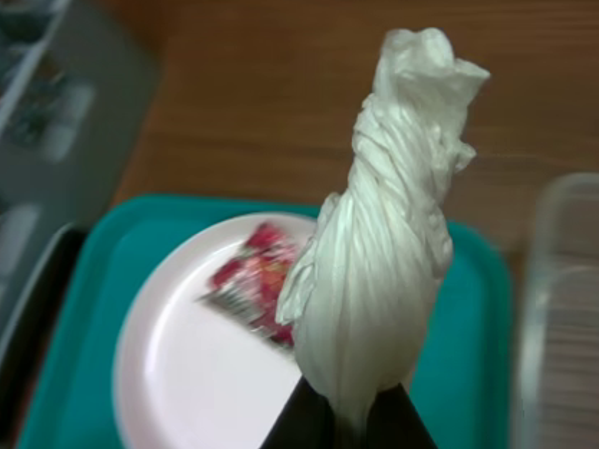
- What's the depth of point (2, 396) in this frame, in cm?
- ~33.5 cm
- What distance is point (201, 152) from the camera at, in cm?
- ~38.4 cm
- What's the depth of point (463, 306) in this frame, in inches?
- ~11.4 in
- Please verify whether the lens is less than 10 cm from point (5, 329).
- no
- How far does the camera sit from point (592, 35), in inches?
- ~12.8 in
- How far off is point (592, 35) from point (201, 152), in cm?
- ~31.6 cm
